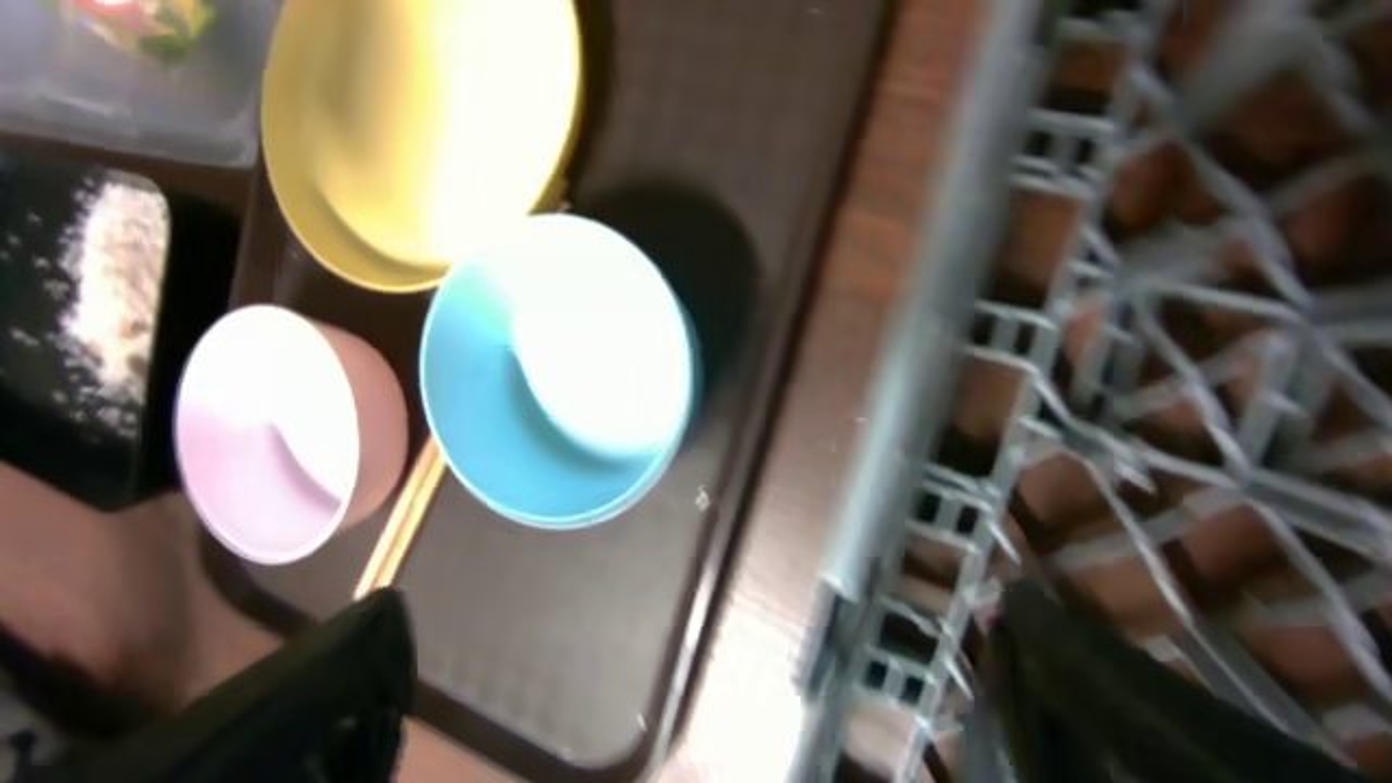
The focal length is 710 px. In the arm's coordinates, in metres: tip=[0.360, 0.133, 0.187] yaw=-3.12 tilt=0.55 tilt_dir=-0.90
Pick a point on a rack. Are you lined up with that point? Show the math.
Rack: pixel (1151, 327)
Going straight down, the gripper lands at: (863, 478)
Offset right in the picture: about 0.093 m
Offset up in the picture: about 0.055 m
Picture right, in the arm's axes = (cos(yaw), sin(yaw)) = (cos(-3.12), sin(-3.12)) = (-1.000, -0.022)
Picture up, in the arm's axes = (-sin(yaw), cos(yaw)) = (0.022, -1.000)
Move = offset right * picture right + offset up * picture up = 0.093 * (-1.000, -0.022) + 0.055 * (0.022, -1.000) = (-0.092, -0.057) m
New position = tip + move = (0.360, 0.133) + (-0.092, -0.057) = (0.268, 0.076) m
Length of the move = sqrt((-0.092)^2 + (-0.057)^2) = 0.108 m
Lined up (within 0.02 m)? 0.108 >= 0.02, so no
